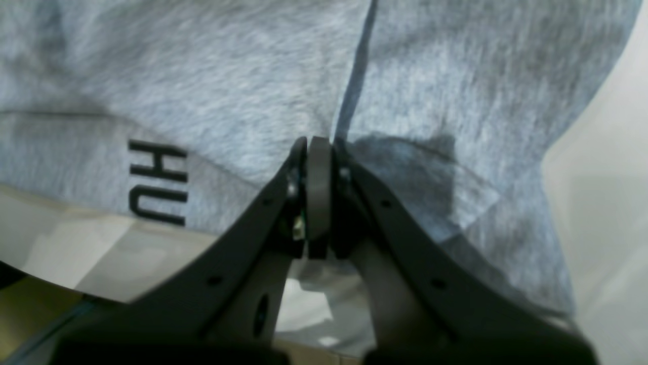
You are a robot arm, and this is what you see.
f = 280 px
Input: What's the camera's distance to the surface at x=535, y=283 in cm? No need to be exact. Digits only.
Output: 13
Input: What's the distance to the lettering near x=159, y=194 from the camera position in cm? No need to be exact. Digits only.
Output: 17
Input: How far are the lettering near x=159, y=194 and the surface at x=69, y=147 from each other in cm? No need to be exact. Digits only.
Output: 6
Input: Camera-wise, the surface at x=632, y=115 or the surface at x=69, y=147, which is closer?
Output: surface at x=632, y=115
Input: Judging by depth only, is the surface at x=624, y=256 nearer to the viewer than the surface at x=32, y=145? True or false?
Output: true
Input: Depth reading at the surface at x=213, y=158 in cm? No need to be exact. Digits only.
Output: 14
